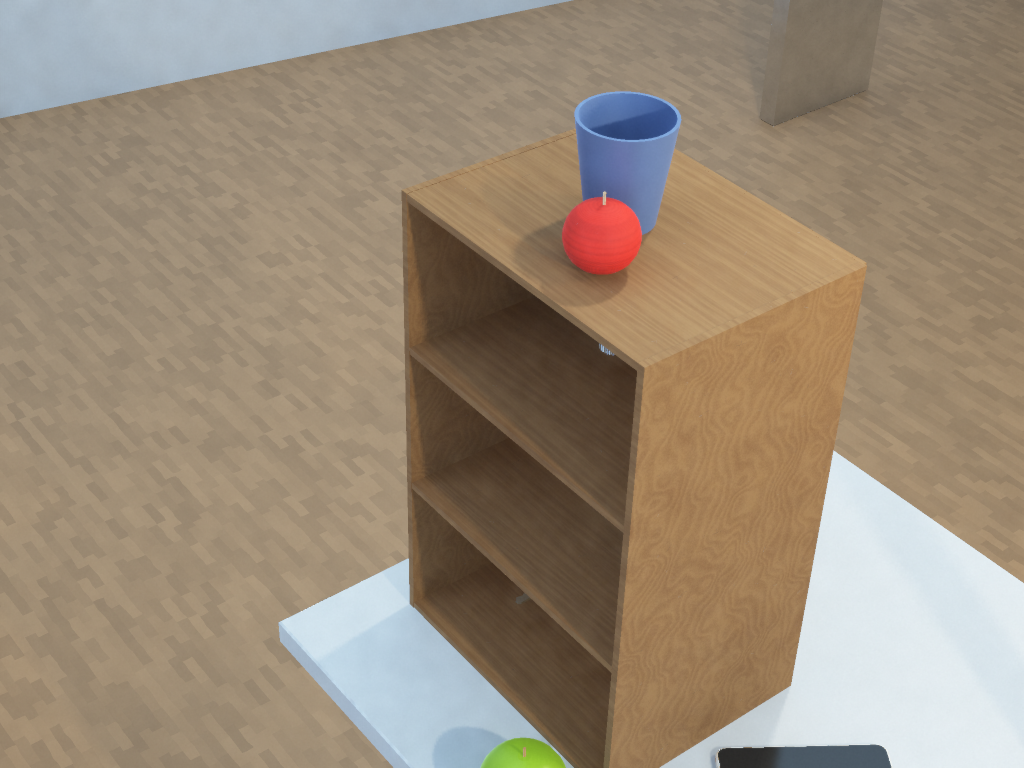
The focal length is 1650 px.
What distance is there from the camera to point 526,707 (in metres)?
1.533

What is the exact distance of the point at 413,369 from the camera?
57.84 inches

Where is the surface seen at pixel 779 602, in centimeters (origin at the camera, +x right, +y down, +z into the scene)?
(23.9, 19.5, 147.4)

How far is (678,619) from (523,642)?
261 mm

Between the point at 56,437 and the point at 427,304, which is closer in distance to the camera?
the point at 427,304

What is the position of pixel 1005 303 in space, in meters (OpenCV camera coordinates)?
(0.986, -0.161, 3.300)

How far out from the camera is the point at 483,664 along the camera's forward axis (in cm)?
157.4

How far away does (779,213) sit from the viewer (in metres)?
1.347

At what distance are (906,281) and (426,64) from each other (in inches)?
54.39

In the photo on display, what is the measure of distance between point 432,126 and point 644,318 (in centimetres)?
268.6

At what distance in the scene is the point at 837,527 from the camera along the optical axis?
1.754 meters

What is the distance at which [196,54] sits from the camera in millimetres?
3971

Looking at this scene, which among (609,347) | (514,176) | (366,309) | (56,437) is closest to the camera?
(609,347)

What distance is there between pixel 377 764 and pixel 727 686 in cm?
95.7

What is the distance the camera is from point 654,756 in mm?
1472

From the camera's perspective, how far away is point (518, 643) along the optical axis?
1598 millimetres

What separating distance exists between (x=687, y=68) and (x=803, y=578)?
9.197ft

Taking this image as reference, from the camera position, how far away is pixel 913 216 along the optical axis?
3.562 metres

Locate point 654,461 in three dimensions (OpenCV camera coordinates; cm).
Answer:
(10.7, 5.8, 123.9)

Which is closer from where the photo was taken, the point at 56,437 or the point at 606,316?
the point at 606,316

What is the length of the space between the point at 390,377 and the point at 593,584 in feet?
5.417

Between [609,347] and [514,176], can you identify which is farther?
[514,176]

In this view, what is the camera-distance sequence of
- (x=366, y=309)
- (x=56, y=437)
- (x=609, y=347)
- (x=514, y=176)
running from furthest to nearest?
(x=366, y=309), (x=56, y=437), (x=514, y=176), (x=609, y=347)
